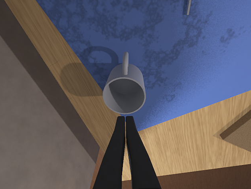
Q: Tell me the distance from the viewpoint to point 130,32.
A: approximately 281 mm
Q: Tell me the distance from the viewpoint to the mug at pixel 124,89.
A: approximately 348 mm
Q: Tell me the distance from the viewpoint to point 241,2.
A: approximately 246 mm
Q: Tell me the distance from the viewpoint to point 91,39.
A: approximately 293 mm
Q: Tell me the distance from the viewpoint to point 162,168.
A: approximately 526 mm
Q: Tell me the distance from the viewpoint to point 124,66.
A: approximately 244 mm
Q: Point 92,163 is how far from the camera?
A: approximately 698 mm
